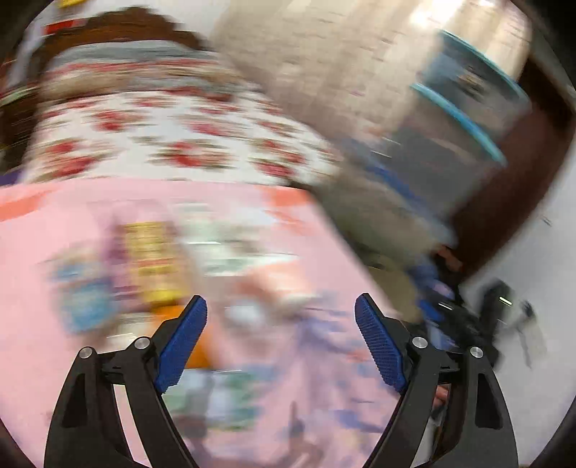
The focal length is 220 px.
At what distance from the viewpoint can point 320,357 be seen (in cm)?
27.4

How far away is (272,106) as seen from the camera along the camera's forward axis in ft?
4.519

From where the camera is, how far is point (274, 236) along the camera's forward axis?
0.414 m

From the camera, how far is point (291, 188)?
0.578m

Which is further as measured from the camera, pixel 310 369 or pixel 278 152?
pixel 278 152

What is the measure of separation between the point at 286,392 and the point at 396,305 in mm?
515

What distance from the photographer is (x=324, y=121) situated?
126.7 centimetres

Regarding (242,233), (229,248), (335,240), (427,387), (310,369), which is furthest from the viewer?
(335,240)

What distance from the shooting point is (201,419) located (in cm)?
15.6

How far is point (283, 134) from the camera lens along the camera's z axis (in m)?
1.120

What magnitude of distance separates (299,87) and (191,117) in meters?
0.854

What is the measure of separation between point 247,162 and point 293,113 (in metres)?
0.939

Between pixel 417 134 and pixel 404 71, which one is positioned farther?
pixel 404 71

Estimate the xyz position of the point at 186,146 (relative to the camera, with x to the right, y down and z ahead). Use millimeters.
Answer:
(-314, -313, 627)

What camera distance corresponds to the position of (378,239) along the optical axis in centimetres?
65.1

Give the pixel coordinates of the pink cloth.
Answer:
[54, 252]

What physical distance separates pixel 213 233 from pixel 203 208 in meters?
0.063

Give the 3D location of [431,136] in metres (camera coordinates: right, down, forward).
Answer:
(0.444, -0.313, 0.494)
